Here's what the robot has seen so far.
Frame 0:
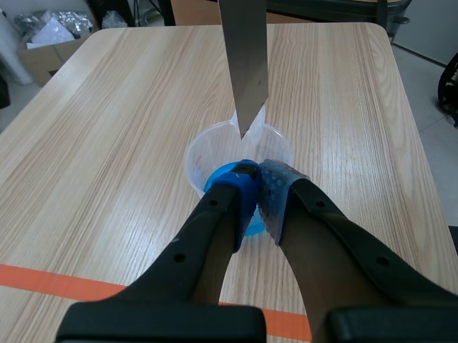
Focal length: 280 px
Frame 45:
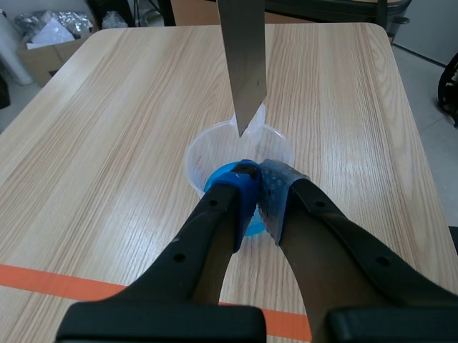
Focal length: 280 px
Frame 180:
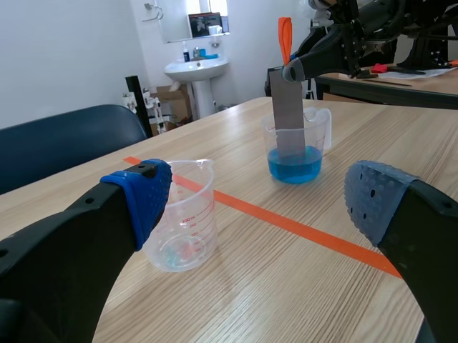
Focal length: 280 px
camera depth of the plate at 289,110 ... 0.371 meters
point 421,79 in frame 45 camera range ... 1.543 meters
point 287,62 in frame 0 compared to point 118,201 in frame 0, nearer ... point 118,201 in frame 0
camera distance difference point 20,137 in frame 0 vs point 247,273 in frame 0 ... 0.159 meters
